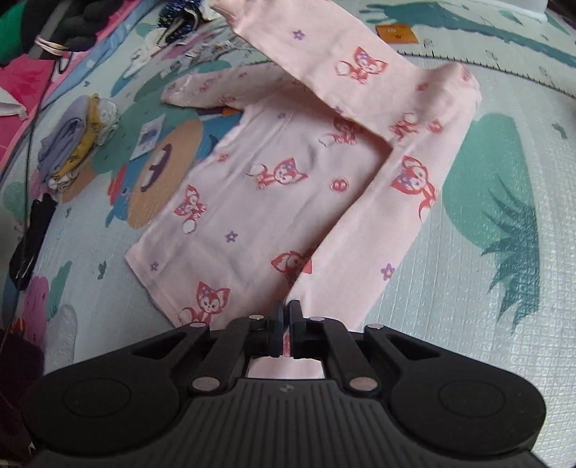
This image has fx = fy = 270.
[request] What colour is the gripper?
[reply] The gripper is black.
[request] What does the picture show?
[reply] A black gripper is at a pink, fox-print child's garment lying on a patterned mat.
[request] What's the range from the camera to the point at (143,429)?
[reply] Approximately 4 centimeters
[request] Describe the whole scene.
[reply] A pink child's garment with a fox print is spread out, partly folded, on a pale mat decorated with plant shapes. A black gripper reaches in from the bottom edge, close to the fabric. Small folded cloths and other items lie around the upper left.
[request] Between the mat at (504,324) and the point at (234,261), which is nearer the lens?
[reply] The mat at (504,324)
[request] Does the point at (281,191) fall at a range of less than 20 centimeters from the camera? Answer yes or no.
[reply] No
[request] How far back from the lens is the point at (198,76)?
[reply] Approximately 41 centimeters
